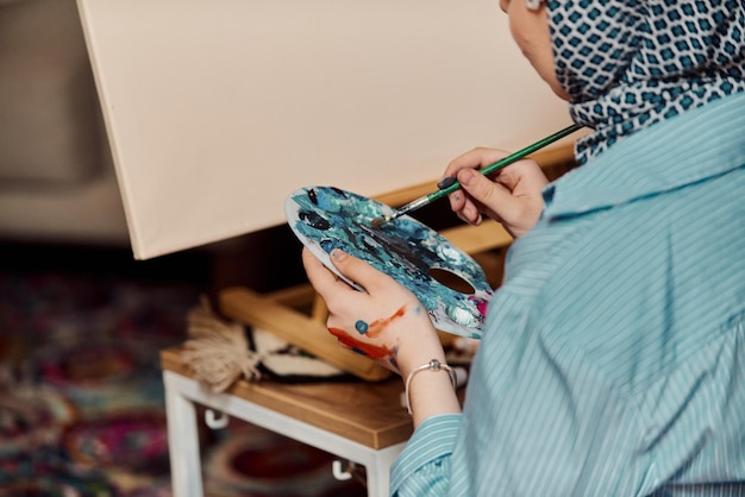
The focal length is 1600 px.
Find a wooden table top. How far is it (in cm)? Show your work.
Location: (327, 404)
Edge pixels: (161, 364), (411, 423)
Size in the image = √((411 - 161)² + (423 - 364)²) = 257 px
True size ≈ 32.7 cm
Depth = focal length × true size / size in the image = 1600 × 32.7 / 257 = 203.6 cm
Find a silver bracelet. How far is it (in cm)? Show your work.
Location: (430, 367)
Edge pixels: (405, 390), (449, 366)
Size in the image = √((449 - 405)² + (390 - 366)²) = 50 px
True size ≈ 5.1 cm
Depth = focal length × true size / size in the image = 1600 × 5.1 / 50 = 163.2 cm
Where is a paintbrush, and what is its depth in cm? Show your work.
Location: (488, 169)
Edge pixels: (374, 224), (581, 126)
Size in the image = √((581 - 374)² + (224 - 126)²) = 229 px
True size ≈ 26.5 cm
Depth = focal length × true size / size in the image = 1600 × 26.5 / 229 = 185.2 cm
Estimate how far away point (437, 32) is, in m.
2.208
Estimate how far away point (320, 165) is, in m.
2.101
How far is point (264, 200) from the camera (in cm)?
204.3
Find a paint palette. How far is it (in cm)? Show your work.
Location: (394, 253)
Edge pixels: (292, 194), (484, 306)
Size in the image = √((484 - 292)² + (306 - 194)²) = 222 px
True size ≈ 25.2 cm
Depth = focal length × true size / size in the image = 1600 × 25.2 / 222 = 181.6 cm
